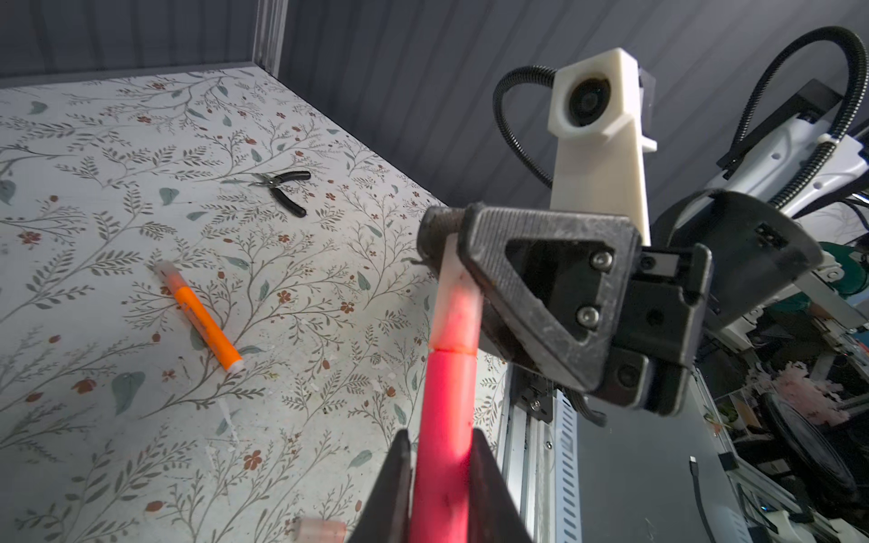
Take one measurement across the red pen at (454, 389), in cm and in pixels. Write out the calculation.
Real span ≈ 1.4 cm
Edges: (424, 387), (474, 391)
Span in pixels = √((474 − 424)² + (391 − 387)²) = 50 px
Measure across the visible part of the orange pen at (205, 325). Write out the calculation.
Real span ≈ 13.6 cm
Edges: (159, 262), (239, 371)
Span in pixels = √((239 − 159)² + (371 − 262)²) = 135 px
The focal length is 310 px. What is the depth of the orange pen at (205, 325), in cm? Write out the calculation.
Depth = focal length × real span ÷ span in pixels = 310 × 13.6 ÷ 135 = 31.2 cm
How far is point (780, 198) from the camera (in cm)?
23.2
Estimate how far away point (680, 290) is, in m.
0.117
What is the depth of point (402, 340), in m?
0.409
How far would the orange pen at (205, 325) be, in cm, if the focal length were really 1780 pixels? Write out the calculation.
Depth = focal length × real span ÷ span in pixels = 1780 × 13.6 ÷ 135 = 179.3 cm
